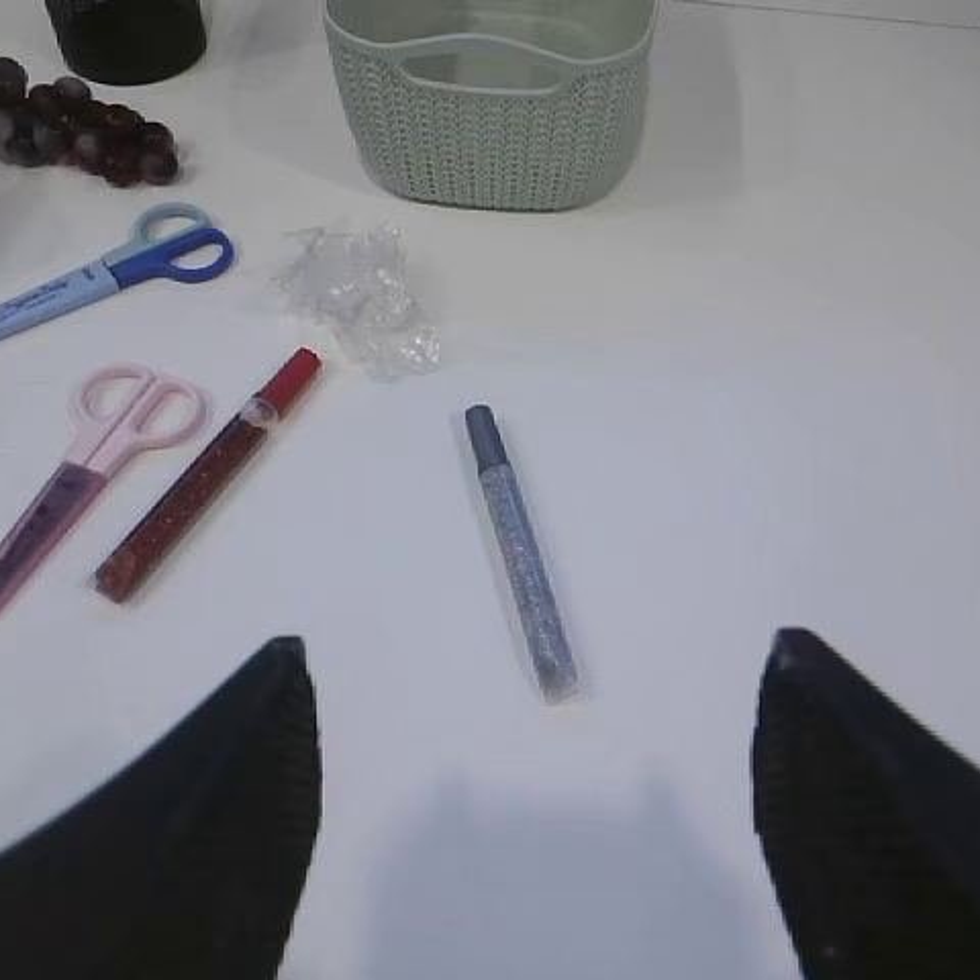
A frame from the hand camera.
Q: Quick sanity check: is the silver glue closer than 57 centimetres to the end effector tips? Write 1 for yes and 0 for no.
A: 1
